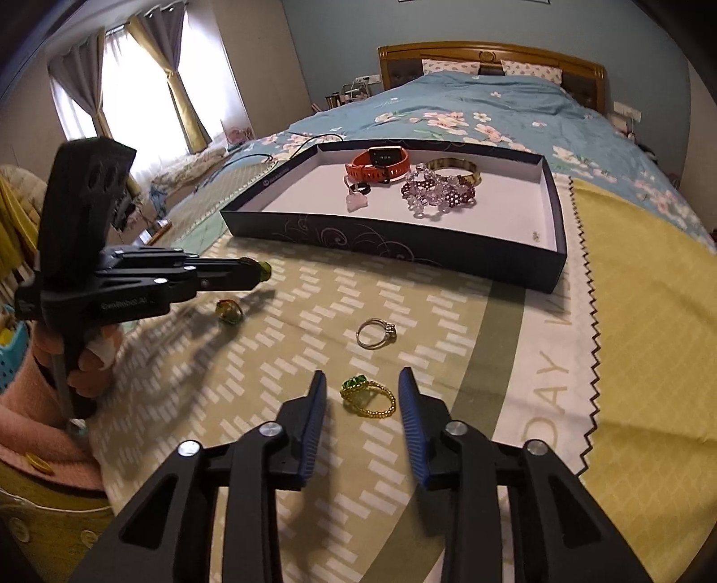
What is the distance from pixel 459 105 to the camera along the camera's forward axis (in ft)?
2.440

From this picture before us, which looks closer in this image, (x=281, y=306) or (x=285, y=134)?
(x=281, y=306)

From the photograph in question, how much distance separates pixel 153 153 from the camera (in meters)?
1.586

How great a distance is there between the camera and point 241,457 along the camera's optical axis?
0.064 m

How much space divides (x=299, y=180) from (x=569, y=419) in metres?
0.370

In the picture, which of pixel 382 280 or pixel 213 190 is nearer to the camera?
pixel 382 280

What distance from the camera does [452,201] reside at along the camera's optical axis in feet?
0.714

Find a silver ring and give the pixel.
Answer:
(375, 334)

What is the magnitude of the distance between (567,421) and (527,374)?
0.033 metres

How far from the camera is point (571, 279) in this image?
0.482 feet

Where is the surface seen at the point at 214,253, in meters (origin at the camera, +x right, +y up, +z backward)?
(-0.152, 0.060, -0.255)

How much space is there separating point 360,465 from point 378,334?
0.233 ft

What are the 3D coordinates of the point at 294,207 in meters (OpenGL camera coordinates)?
(-0.071, 0.110, -0.276)

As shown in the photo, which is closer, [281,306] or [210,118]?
[281,306]

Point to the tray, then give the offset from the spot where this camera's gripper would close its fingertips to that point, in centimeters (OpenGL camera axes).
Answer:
(554, 197), offset (15.6, 12.7, -3.9)

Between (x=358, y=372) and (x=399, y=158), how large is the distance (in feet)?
0.856

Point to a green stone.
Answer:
[370,397]

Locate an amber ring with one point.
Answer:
[229,311]

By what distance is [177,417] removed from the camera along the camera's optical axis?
0.451 ft

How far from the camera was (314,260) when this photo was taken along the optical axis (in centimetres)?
20.8

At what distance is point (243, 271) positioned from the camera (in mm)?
172
